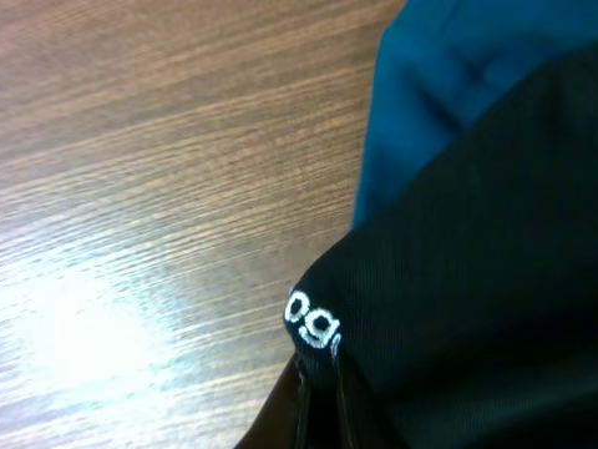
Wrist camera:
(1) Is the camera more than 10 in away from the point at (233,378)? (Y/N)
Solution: N.
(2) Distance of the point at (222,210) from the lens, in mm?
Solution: 191 mm.
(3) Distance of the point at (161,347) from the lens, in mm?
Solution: 195 mm.
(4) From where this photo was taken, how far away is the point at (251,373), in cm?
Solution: 18.6 cm.
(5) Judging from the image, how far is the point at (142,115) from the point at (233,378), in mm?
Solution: 131 mm.
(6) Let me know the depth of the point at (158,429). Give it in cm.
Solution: 19.4 cm.
